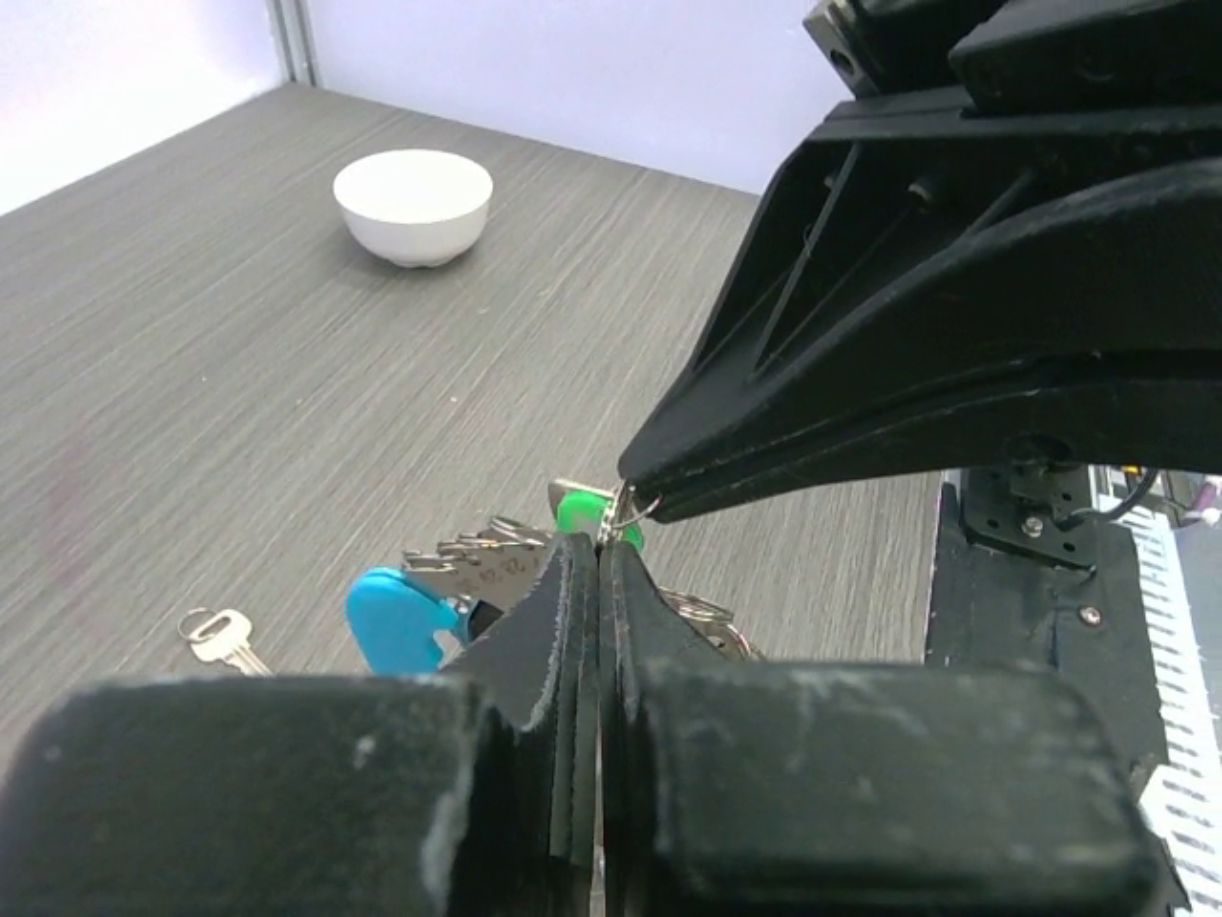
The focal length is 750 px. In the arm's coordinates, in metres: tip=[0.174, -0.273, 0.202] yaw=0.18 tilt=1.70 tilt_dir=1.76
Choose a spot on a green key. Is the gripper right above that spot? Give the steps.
Green key: at (579, 514)
Where the gripper would land: (577, 876)
Error right in the picture ≈ -0.004 m
Error up in the picture ≈ 0.022 m
Picture right, in the arm's axes = (cos(yaw), sin(yaw)) = (cos(0.18), sin(0.18)) = (0.984, 0.179)
Picture up, in the arm's axes = (-sin(yaw), cos(yaw)) = (-0.179, 0.984)
Move = error right × picture right + error up × picture up = -0.004 × (0.984, 0.179) + 0.022 × (-0.179, 0.984) = (-0.008, 0.021) m
New position = tip + move = (0.174, -0.273) + (-0.008, 0.021) = (0.166, -0.252) m
Length of the move = √((-0.008)² + 0.021²) = 0.022 m
Lined up (within 0.02 m)? 0.022 ≥ 0.02, so no
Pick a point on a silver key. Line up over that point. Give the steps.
Silver key: at (222, 639)
Where the gripper would land: (577, 876)
Error right in the picture ≈ -0.161 m
Error up in the picture ≈ 0.092 m
Picture right, in the arm's axes = (cos(yaw), sin(yaw)) = (cos(0.18), sin(0.18)) = (0.984, 0.179)
Picture up, in the arm's axes = (-sin(yaw), cos(yaw)) = (-0.179, 0.984)
Move = error right × picture right + error up × picture up = -0.161 × (0.984, 0.179) + 0.092 × (-0.179, 0.984) = (-0.175, 0.062) m
New position = tip + move = (0.174, -0.273) + (-0.175, 0.062) = (-0.001, -0.211) m
Length of the move = √((-0.175)² + 0.062²) = 0.186 m
Lined up before moving (within 0.02 m)? 0.186 ≥ 0.02, so no
